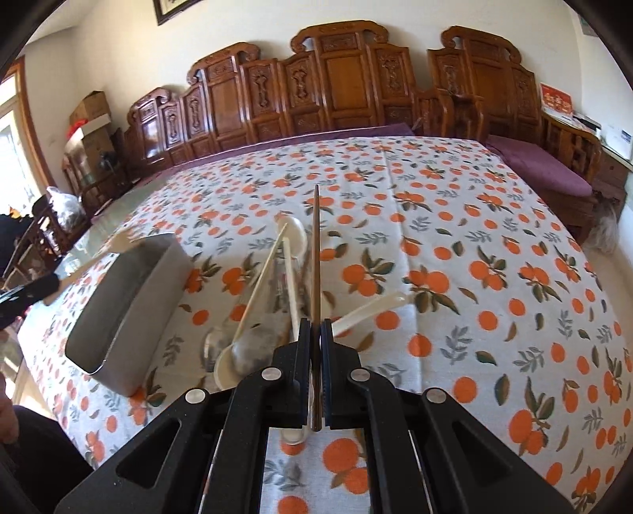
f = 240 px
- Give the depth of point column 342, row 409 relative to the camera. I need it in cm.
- 6.8 cm
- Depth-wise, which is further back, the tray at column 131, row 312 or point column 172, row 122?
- point column 172, row 122
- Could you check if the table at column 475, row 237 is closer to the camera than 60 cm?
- yes
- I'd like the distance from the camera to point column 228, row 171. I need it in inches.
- 23.1 in
